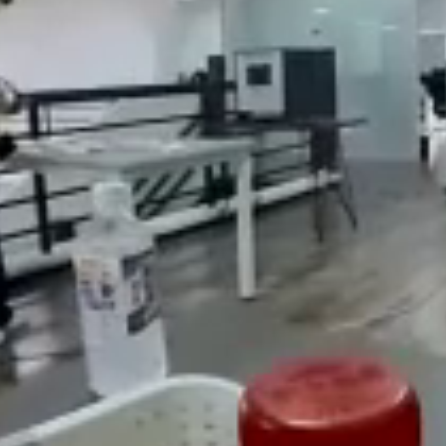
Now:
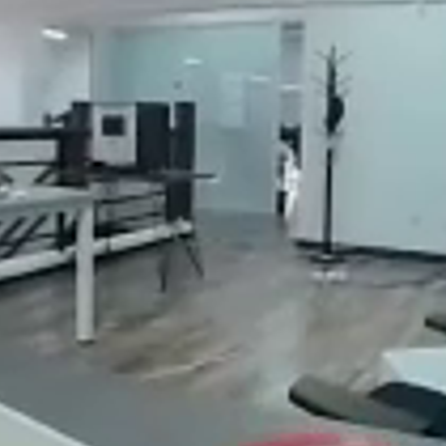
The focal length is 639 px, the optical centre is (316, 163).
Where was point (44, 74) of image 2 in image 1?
[175, 31]
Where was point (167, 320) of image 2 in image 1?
[329, 272]
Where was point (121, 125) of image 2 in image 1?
[266, 74]
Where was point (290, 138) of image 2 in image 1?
[433, 80]
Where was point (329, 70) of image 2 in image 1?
out of view
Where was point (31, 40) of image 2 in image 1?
out of view
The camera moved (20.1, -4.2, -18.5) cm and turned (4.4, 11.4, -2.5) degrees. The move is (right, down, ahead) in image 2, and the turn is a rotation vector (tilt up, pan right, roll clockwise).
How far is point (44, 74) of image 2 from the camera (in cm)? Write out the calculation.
Match in image 1: (175, 31)
Lens distortion: too large to triangulate
Depth by eye ≈ 540.3 cm
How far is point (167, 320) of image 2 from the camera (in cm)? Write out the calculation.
Match in image 1: (329, 272)
Lens distortion: too large to triangulate
Depth by eye ≈ 351.1 cm
